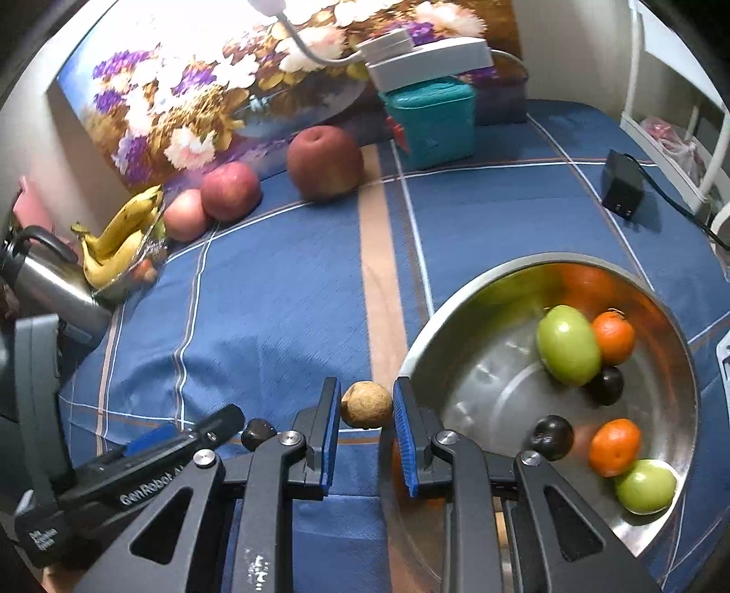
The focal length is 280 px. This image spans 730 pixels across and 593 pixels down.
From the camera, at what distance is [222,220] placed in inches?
12.01

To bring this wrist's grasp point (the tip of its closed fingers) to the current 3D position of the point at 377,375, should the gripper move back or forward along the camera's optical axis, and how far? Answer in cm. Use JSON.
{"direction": "forward", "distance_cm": 5.5}

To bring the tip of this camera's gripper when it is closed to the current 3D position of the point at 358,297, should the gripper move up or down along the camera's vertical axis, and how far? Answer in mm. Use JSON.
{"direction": "up", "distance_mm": 49}

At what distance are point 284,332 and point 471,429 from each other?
156 mm

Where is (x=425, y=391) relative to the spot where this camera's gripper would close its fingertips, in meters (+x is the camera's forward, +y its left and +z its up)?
(0.028, -0.035, -0.009)

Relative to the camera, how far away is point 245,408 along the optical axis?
20.5cm

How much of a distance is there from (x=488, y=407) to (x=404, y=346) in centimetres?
7.0

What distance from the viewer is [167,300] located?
293 millimetres

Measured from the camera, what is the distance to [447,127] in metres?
0.214

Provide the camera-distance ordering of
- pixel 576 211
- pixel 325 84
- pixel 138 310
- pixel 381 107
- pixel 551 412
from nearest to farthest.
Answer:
pixel 551 412 < pixel 576 211 < pixel 325 84 < pixel 381 107 < pixel 138 310

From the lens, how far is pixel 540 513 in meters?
0.044

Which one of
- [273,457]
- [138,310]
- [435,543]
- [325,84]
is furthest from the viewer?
[138,310]

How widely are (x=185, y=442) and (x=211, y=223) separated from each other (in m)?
0.319

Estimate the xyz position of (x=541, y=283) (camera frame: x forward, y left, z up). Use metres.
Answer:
(0.160, -0.119, 0.020)

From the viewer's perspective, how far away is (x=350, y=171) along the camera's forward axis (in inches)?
9.63

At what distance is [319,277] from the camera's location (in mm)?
230

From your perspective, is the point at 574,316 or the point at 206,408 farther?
the point at 206,408

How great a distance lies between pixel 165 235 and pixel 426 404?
39.9cm

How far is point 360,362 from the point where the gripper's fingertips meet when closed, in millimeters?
62

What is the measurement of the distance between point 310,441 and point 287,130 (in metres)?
0.343

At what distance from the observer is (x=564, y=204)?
0.198 metres

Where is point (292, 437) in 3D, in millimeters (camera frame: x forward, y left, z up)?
(79, 22, -38)

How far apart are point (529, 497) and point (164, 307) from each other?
384 mm

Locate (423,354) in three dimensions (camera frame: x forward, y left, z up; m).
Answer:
(0.153, -0.033, -0.023)

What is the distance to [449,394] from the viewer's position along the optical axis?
167mm

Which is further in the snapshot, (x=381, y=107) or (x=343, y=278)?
(x=381, y=107)

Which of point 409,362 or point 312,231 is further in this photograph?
point 312,231
